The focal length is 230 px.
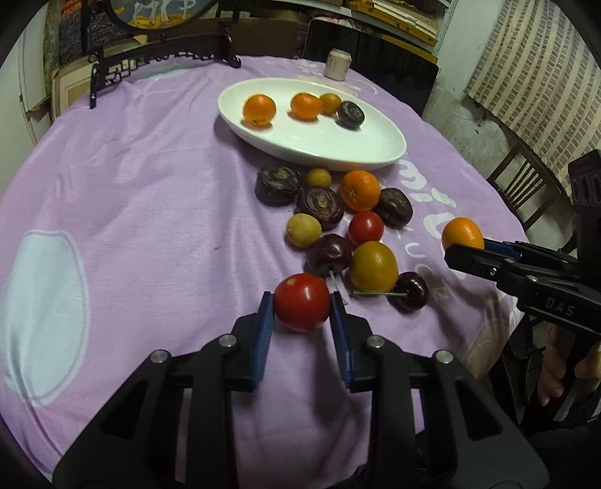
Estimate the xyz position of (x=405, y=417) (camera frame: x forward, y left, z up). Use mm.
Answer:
(42, -27, -46)

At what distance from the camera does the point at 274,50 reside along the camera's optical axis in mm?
947

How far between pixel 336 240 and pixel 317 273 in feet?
0.085

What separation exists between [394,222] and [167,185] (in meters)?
0.213

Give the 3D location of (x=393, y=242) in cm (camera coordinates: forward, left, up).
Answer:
(20.4, -8.7, -0.3)

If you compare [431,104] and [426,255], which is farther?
[431,104]

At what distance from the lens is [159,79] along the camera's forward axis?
369mm

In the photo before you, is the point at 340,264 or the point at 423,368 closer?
the point at 423,368

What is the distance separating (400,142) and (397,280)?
0.212 m

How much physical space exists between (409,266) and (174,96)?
16.94 inches

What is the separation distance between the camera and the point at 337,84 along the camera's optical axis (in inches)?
19.16

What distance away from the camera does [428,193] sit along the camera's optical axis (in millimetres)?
268

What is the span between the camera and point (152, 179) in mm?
180

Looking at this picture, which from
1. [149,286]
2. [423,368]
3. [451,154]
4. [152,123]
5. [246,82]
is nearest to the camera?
[423,368]

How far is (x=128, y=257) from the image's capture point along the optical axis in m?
0.132

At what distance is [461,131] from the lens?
47.41 inches

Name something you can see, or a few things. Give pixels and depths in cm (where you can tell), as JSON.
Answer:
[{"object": "purple cloth", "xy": [150, 207], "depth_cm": 16.1}, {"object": "white oval plate", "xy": [360, 150], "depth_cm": 28.0}, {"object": "red tomato", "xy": [302, 307], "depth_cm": 10.8}, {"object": "wooden chair", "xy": [522, 180]}, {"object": "yellow-orange fruit", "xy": [373, 266], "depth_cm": 14.6}]

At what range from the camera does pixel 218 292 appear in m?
0.138
